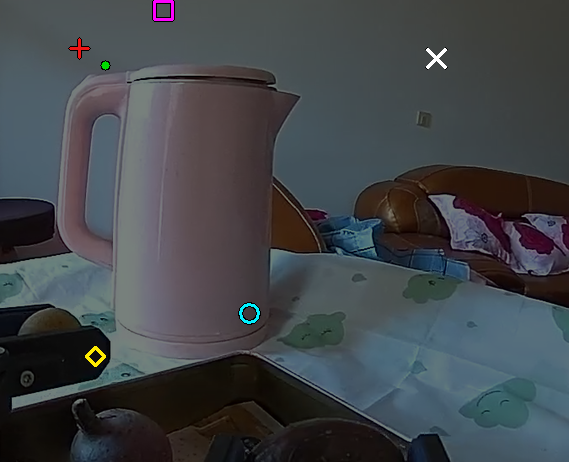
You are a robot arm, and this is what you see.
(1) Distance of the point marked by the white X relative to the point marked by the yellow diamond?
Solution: 308 centimeters
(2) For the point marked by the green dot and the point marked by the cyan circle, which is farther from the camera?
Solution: the point marked by the green dot
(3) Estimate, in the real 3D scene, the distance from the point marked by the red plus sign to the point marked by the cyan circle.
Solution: 222 centimeters
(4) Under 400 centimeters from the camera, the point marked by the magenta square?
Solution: yes
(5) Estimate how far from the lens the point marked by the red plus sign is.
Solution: 220 centimeters
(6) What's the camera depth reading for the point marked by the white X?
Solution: 288 centimeters
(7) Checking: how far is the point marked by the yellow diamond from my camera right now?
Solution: 16 centimeters
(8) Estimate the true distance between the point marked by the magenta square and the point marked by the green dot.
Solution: 38 centimeters
